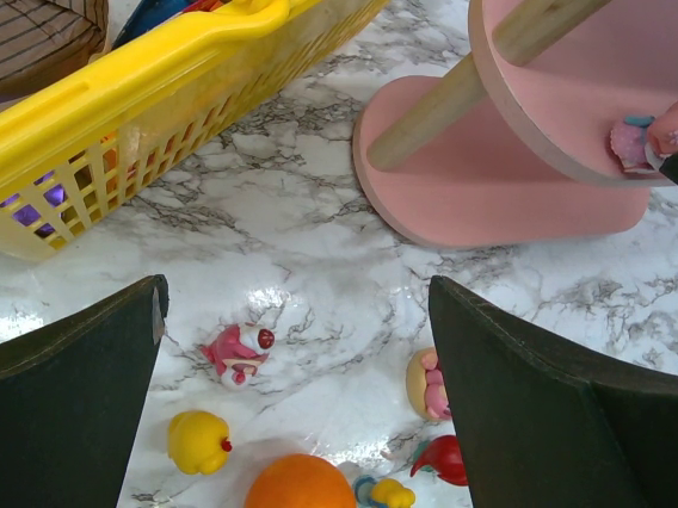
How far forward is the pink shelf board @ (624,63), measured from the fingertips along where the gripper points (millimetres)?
210 millimetres
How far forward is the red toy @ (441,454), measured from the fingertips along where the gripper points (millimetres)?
15 millimetres
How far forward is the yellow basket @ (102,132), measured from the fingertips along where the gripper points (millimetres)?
37 millimetres
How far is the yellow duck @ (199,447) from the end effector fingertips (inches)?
8 inches
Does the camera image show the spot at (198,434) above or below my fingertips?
below
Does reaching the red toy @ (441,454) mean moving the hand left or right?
right
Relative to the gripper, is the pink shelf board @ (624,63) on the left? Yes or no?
no
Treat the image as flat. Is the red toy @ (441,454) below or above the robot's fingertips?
below
